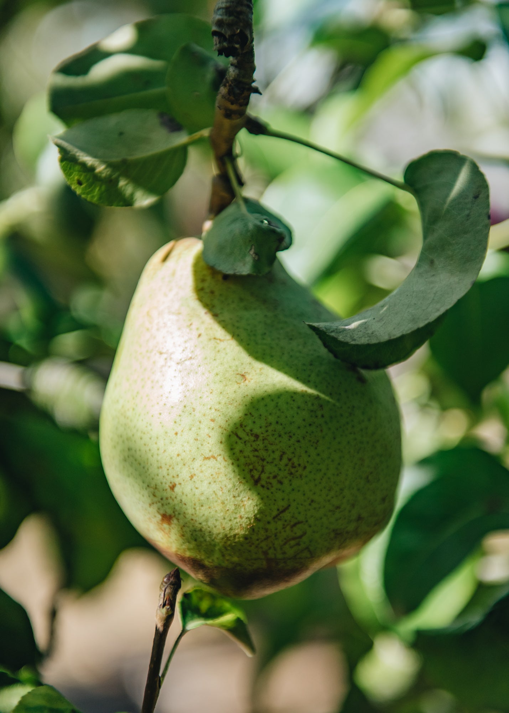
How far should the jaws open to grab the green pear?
approx. 73 millimetres
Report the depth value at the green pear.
approx. 216 millimetres
